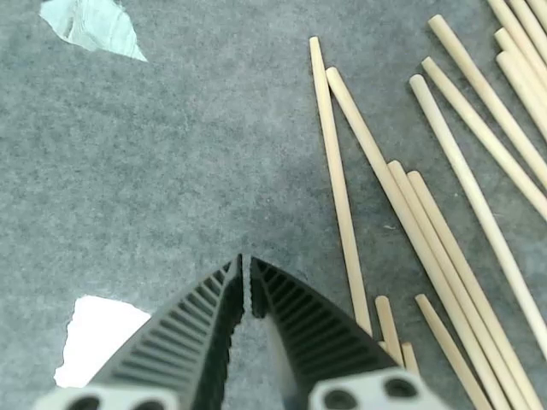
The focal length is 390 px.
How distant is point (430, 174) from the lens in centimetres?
17.2

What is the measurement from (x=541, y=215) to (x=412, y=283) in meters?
0.067

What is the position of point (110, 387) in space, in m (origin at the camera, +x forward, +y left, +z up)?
(0.076, 0.032, -0.036)

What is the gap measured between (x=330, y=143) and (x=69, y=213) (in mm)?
114

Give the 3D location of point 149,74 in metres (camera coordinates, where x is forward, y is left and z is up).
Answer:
(0.165, 0.052, 0.056)

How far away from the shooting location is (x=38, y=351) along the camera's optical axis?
0.159 metres

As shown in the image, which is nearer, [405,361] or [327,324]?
[327,324]

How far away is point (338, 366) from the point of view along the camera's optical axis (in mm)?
82

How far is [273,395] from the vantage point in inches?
6.49

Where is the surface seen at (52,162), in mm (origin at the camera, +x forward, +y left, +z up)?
(162, 91, 18)

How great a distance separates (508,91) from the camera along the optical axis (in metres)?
0.176

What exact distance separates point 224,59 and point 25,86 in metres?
0.084

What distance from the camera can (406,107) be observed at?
0.172 metres

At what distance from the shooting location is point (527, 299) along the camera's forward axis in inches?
6.74

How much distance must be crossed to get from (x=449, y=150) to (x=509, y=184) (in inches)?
1.28

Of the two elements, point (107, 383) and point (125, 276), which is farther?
point (125, 276)

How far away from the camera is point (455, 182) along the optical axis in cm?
17.3

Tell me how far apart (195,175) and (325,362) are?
0.342 feet

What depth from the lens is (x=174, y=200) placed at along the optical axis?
0.165 m

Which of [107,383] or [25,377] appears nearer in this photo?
[107,383]

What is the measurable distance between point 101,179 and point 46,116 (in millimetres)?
35
